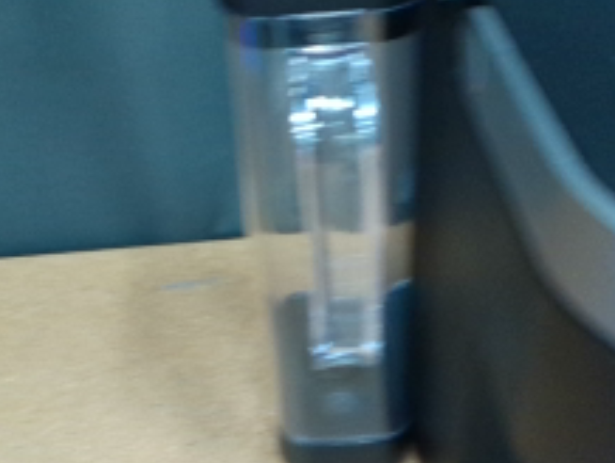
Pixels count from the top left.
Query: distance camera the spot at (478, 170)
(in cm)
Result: 28.3 cm.
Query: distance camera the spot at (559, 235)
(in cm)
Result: 21.4 cm.
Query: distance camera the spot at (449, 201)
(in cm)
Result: 32.7 cm.
